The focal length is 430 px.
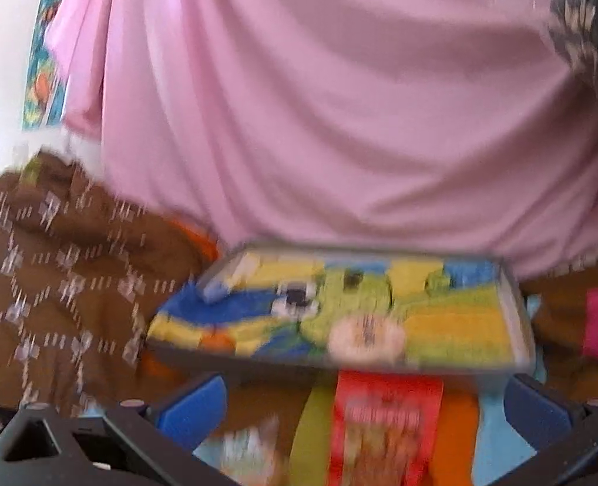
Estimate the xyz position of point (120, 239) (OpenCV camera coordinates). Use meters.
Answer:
(-0.206, -0.006, 0.471)

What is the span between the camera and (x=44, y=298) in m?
0.415

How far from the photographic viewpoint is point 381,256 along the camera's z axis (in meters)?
0.558

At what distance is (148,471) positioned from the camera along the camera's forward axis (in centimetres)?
6.7

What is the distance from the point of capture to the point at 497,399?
30.4 cm

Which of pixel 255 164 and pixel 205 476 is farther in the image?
pixel 255 164

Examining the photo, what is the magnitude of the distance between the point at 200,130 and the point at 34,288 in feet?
1.012

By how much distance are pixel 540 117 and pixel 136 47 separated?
0.604 metres

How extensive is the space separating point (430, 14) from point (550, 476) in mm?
589

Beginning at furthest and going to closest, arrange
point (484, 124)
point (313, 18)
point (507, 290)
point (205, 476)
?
point (313, 18), point (484, 124), point (507, 290), point (205, 476)

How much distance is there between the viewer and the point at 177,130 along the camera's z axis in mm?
598

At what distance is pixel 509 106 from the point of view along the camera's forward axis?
1.627 ft

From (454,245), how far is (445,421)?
0.279m

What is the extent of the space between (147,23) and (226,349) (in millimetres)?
525

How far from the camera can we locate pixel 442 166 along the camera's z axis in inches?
20.31

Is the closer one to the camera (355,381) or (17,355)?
(355,381)

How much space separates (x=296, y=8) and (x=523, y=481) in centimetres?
63.3

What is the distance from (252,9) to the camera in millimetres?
574

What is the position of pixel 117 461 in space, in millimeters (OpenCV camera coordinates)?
(-40, 45, 79)

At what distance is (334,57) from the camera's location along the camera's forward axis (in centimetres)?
56.5

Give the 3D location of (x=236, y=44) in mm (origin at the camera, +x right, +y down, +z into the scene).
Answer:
(-100, -292, 597)

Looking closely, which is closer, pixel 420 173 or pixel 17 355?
pixel 17 355

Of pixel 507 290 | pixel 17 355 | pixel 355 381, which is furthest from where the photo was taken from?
pixel 507 290
